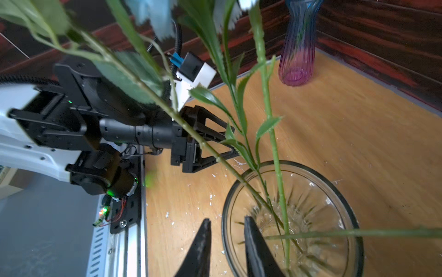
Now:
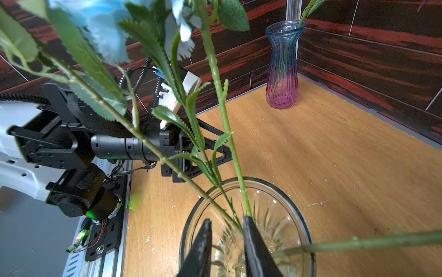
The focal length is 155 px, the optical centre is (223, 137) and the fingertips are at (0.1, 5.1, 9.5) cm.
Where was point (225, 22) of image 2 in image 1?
out of view
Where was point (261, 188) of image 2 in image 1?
[296, 172]
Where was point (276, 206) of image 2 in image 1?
[312, 189]
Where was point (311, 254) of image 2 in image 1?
[356, 237]
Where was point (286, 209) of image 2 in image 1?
[325, 192]
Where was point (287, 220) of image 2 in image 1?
[326, 203]
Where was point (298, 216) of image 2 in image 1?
[340, 200]
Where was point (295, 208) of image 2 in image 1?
[336, 192]
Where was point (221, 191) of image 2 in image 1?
[257, 175]
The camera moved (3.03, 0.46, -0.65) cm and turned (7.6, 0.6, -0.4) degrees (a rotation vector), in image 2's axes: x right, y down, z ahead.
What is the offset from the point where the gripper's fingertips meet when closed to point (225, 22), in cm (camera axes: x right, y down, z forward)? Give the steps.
Match in image 1: out of view, so can't triangulate
Depth by eye ≈ 11.5 cm
Right of the camera ≈ 0.2 cm
Down from the camera ≈ -7.9 cm
From the fingertips = (right, down, depth) - fingertips = (0.2, -7.9, 11.5) - (0.1, 5.1, 9.5) = (0.1, -13.0, 2.0) cm
Between the fingers? no
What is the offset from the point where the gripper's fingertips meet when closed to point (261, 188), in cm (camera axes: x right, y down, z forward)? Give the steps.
Match in image 1: (296, 172)
Lens distortion: small
With the camera's turn undone = (296, 172) rotated by (-7.6, -0.6, 0.4) degrees = (297, 195)
Disparity in x = 297 - 261 = 36 px
Pixels from centre = 297 - 223 = 74 px
Depth = (focal length × move right - pixels from centre × move ahead) / disparity = (155 × 3.03 - 74 × (-0.65)) / 36 = (469.65 - (-48.1)) / 36 = 517.75 / 36 = 14.4 cm
Right of the camera ≈ 3.5 cm
Down from the camera ≈ 4.5 cm
From the fingertips = (right, down, depth) - fingertips = (3.5, 4.5, 14.4) - (0.1, 5.1, 9.5) = (3.4, -0.6, 4.9) cm
Between the fingers? no
